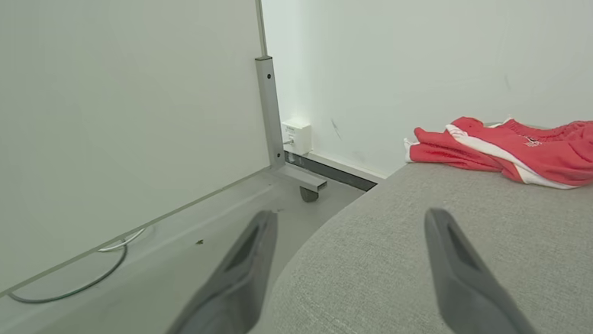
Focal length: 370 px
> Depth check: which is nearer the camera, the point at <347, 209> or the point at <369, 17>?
The point at <347, 209>.
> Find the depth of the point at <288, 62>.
1141 millimeters.
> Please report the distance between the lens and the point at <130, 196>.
851 millimeters.
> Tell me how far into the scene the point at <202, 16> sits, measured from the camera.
873 millimeters.
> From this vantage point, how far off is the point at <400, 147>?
932 millimeters.
